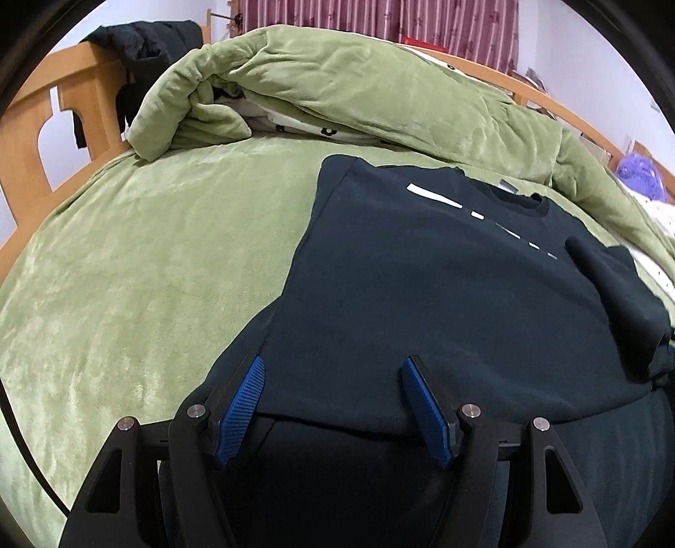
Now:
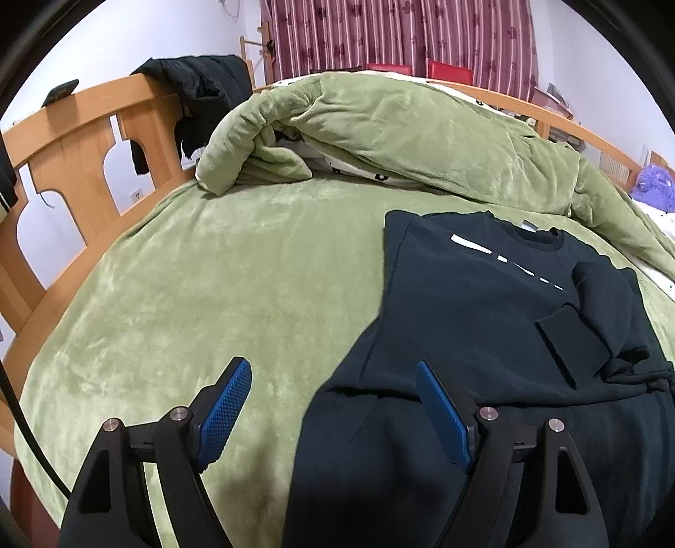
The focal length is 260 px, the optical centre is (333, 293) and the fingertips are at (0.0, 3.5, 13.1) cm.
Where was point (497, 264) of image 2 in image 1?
[470, 220]
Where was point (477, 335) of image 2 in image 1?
[443, 314]
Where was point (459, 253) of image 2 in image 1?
[416, 204]
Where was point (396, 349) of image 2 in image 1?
[302, 338]
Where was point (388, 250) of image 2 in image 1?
[317, 199]
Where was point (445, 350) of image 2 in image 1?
[388, 338]
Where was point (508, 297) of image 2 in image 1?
[488, 261]
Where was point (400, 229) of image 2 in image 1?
[337, 175]
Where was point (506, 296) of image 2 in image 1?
[484, 260]
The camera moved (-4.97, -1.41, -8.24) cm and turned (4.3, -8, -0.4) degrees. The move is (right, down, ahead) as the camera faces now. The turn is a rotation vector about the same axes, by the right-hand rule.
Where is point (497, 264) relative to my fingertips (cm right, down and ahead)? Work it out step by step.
Same point in image 1: (470, 220)
Lens distortion: too large to triangulate
Depth by eye ≈ 27.5 cm
Right of the camera ≈ 20.3 cm
Down from the camera ≈ -3.7 cm
Offset = (right, down, depth) − fingertips = (20.3, -3.7, 27.5) − (0.0, 3.5, 13.1) = (20.3, -7.2, 14.4) cm
Would the fingertips close on that exact spot? no
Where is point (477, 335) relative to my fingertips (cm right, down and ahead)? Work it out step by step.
Same point in image 1: (443, 314)
Lens distortion: too large to triangulate
Depth by eye ≈ 21.7 cm
Right of the camera ≈ 13.7 cm
Down from the camera ≈ 4.0 cm
Offset = (right, down, depth) − fingertips = (13.7, 4.0, 21.7) − (0.0, 3.5, 13.1) = (13.7, 0.5, 8.6) cm
Would the fingertips close on that exact spot? no
